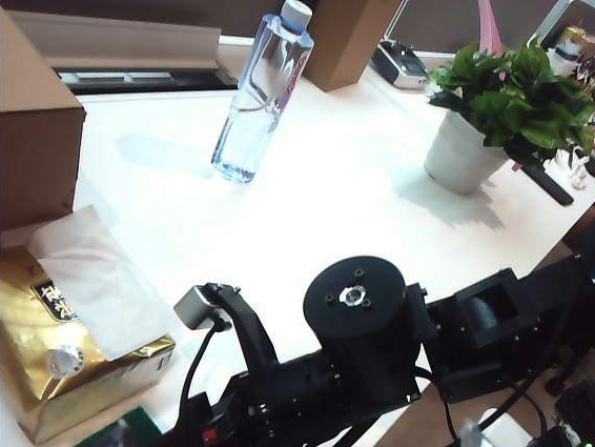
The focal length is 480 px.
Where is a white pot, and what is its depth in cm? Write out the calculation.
Pixel: (458, 162)
Edge pixels: (435, 137), (486, 178)
Size in the image = sqrt((486 - 435)^2 + (178 - 137)^2) = 65 px
Physical size ≈ 12.3 cm
Depth = focal length * physical size / size in the image = 480 * 12.3 / 65 = 90.8 cm
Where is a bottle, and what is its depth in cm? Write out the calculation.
Pixel: (284, 42)
Edge pixels: (239, 80), (287, 100)
Size in the image = sqrt((287 - 239)^2 + (100 - 80)^2) = 52 px
Physical size ≈ 5.9 cm
Depth = focal length * physical size / size in the image = 480 * 5.9 / 52 = 54.5 cm
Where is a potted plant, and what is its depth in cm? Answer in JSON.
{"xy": [517, 110], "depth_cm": 76.6}
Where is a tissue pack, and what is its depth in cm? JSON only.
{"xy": [59, 379], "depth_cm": 31.5}
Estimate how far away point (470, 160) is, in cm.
87.1
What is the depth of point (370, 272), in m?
0.28
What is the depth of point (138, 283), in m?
0.40
